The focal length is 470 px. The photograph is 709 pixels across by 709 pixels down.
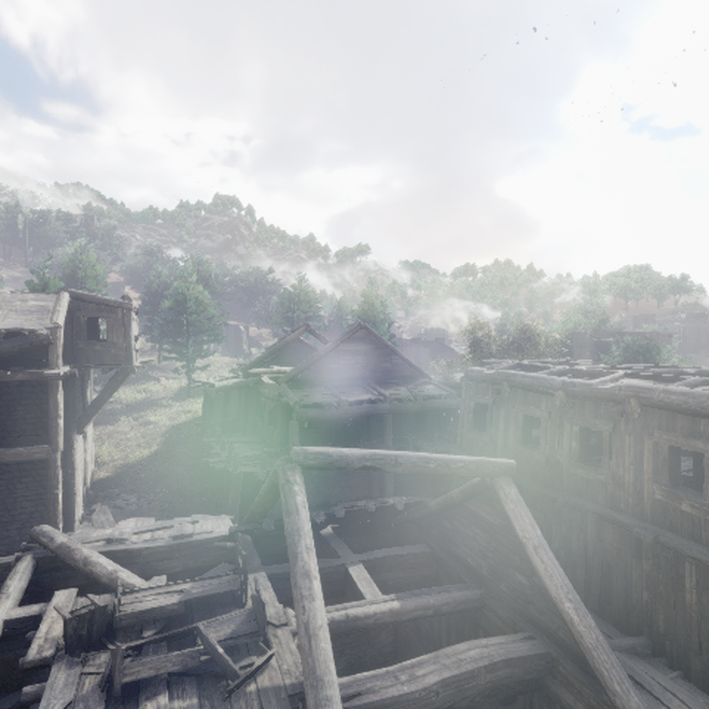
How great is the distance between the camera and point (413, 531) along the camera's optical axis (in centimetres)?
1366

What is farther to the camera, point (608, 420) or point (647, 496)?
point (608, 420)

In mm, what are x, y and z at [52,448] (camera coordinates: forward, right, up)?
(18171, -10669, -3353)

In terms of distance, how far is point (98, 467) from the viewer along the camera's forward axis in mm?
26635

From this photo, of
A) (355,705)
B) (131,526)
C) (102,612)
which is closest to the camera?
(355,705)

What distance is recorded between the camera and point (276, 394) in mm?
23008

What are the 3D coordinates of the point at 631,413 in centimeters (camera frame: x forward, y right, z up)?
(1003, 620, -133)

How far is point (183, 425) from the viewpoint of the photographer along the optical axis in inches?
1290

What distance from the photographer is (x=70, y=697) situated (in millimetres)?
7298

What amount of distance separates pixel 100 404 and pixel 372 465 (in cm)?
1540

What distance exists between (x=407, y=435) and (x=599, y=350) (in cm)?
3072

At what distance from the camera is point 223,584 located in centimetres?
994

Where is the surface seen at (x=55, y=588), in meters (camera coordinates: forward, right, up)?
(11.99, -6.88, -5.45)

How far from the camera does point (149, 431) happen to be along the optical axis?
31455mm

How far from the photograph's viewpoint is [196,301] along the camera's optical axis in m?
38.7

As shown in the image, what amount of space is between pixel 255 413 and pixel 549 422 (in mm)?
18058

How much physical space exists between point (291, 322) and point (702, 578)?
41831 millimetres

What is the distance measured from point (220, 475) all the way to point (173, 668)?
733 inches

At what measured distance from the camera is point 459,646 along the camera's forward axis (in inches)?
334

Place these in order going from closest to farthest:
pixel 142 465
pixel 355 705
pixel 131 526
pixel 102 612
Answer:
pixel 355 705
pixel 102 612
pixel 131 526
pixel 142 465

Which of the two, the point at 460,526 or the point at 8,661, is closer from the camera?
the point at 8,661

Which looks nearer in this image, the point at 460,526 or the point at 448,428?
the point at 460,526

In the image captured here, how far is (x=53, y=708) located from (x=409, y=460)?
6.51m
